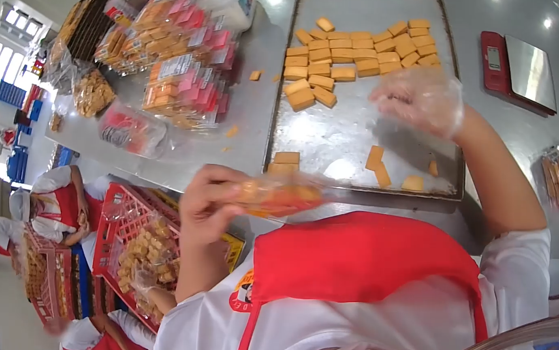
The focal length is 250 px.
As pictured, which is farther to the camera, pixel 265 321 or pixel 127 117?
pixel 127 117

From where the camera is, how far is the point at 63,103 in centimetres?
90.9

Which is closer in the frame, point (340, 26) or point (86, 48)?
point (340, 26)

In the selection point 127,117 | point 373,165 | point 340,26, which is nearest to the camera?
point 373,165

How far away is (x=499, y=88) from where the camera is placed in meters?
0.302

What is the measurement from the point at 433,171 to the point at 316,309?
26.3cm

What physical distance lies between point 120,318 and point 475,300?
163.3 cm

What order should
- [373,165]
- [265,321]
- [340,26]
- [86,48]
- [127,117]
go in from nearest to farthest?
1. [265,321]
2. [373,165]
3. [340,26]
4. [127,117]
5. [86,48]

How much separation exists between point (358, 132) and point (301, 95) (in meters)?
0.111

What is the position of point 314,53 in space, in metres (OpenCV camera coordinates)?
(0.060, -0.210, 0.393)

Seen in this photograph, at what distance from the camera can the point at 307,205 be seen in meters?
0.266

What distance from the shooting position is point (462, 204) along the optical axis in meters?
0.330

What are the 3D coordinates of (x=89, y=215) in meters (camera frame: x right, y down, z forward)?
(-1.216, 0.288, 1.238)

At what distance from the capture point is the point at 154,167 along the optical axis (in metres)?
0.598

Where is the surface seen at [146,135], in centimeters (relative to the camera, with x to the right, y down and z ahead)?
(-32.6, -9.1, 53.7)

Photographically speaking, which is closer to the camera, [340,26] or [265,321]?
[265,321]

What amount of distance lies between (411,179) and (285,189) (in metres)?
0.203

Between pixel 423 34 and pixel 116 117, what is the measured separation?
0.634m

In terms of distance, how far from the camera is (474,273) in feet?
0.614

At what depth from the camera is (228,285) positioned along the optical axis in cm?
27.5

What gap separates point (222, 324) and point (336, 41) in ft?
1.477

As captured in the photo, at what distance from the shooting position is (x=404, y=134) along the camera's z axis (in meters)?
0.347

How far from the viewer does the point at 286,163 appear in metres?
0.391
